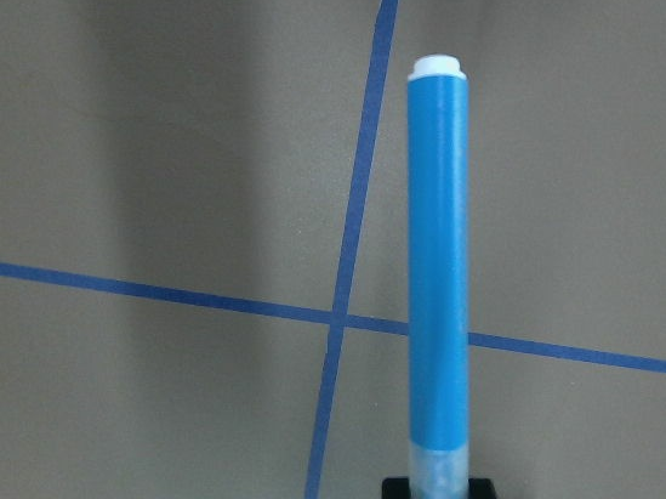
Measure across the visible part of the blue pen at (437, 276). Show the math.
Actual size ≈ 1.3 cm
Edges: (409, 276), (466, 276)
Apparent size = 466 − 409 = 57 px
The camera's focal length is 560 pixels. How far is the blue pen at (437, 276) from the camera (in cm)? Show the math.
Distance from the camera = focal length × actual size ÷ apparent size = 560 × 1.3 ÷ 57 = 12.8 cm
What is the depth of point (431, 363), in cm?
12.3
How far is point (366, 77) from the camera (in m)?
0.308
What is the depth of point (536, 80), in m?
0.307
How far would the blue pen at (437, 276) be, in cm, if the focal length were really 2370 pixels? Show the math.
Distance from the camera = focal length × actual size ÷ apparent size = 2370 × 1.3 ÷ 57 = 54.1 cm
